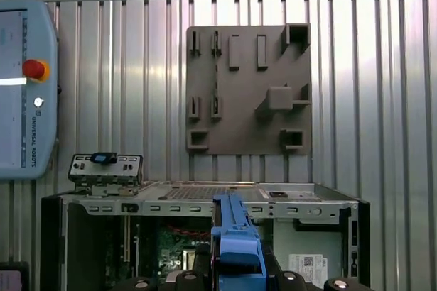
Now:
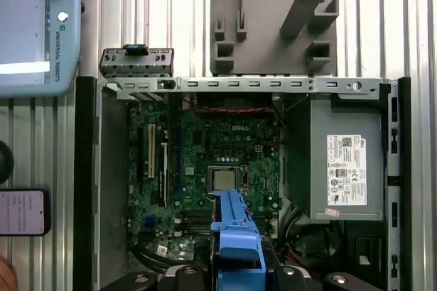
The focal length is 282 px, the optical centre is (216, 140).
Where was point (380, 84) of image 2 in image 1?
[340, 210]
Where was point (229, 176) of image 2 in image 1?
hidden
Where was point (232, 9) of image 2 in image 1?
[208, 90]
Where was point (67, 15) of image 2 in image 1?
[42, 101]
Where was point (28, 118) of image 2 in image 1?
[6, 196]
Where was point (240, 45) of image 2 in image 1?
[215, 126]
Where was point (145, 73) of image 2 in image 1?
[114, 180]
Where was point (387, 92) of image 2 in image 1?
[347, 216]
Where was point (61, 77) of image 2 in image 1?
[37, 162]
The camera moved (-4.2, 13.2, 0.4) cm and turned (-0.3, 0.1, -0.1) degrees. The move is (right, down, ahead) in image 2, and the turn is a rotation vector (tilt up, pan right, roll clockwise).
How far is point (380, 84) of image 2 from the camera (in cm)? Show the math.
In image 1: (340, 210)
Lens distortion: small
Without the rotation = (340, 210) rotated by (0.3, -0.1, 0.1) degrees = (339, 209)
Parallax in y = 209 − 84 = 125 px
Pixels from centre = 209 − 140 = 69 px
Depth = (focal length × move down − pixels from centre × move ahead) / parallax = (282 × 13.2 − 69 × 0.4) / 125 = (3722.4 − 27.6) / 125 = 3694.8 / 125 = 29.6 cm
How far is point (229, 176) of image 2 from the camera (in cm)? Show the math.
In image 1: hidden, so can't triangulate
Depth by eye ≈ 44.5 cm
